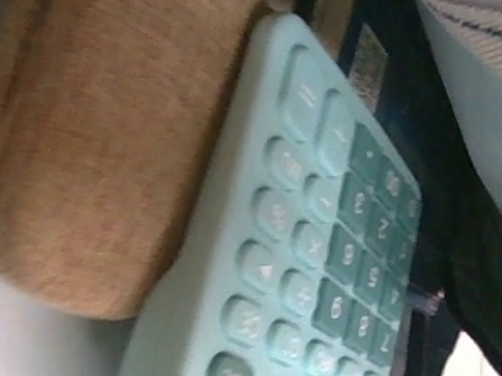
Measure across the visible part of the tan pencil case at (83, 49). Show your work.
Real size ~ 5.5 cm
Opposite edges: (1, 11), (223, 115)
Size in the image = sqrt((223 - 1)**2 + (115 - 11)**2) = 245 px
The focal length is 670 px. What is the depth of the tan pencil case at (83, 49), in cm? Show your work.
Depth = focal length * real size / size in the image = 670 * 5.5 / 245 = 15.0 cm
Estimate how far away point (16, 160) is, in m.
0.14
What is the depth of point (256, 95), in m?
0.17
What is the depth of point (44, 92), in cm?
13.7
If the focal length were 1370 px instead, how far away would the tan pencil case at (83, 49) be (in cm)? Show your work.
Depth = focal length * real size / size in the image = 1370 * 5.5 / 245 = 30.8 cm
